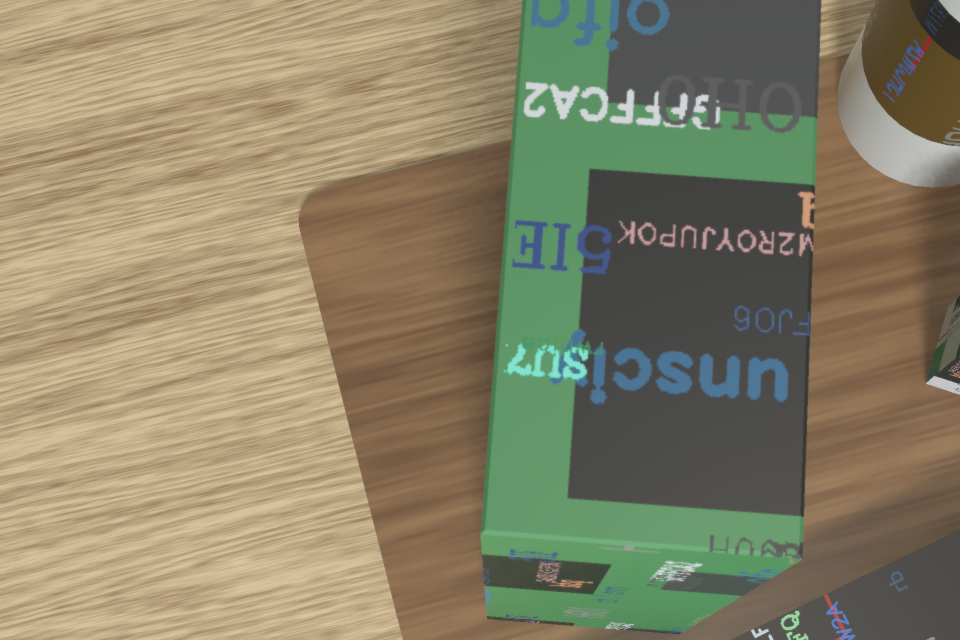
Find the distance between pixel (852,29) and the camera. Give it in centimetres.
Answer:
Roughly 58.4 cm.
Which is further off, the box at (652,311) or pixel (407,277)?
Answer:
Pixel (407,277) is farther.
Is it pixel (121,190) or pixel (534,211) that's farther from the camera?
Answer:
pixel (121,190)
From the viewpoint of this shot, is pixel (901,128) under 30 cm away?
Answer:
No.
